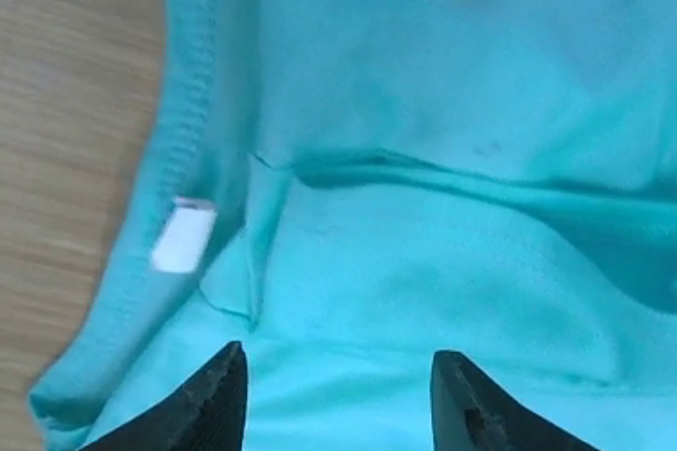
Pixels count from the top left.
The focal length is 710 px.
Question: Which direction, right or left, gets the white label at (183,242) over to the cloth at (491,134)?
Answer: right

Question: Ignoring horizontal offset, is the cloth at (491,134) down or up from the white label at (183,242) in the frame?
Answer: up

Question: Is the white label at (183,242) narrow enough for the jaws at an opening of 3 cm? Answer yes or no.
Answer: yes

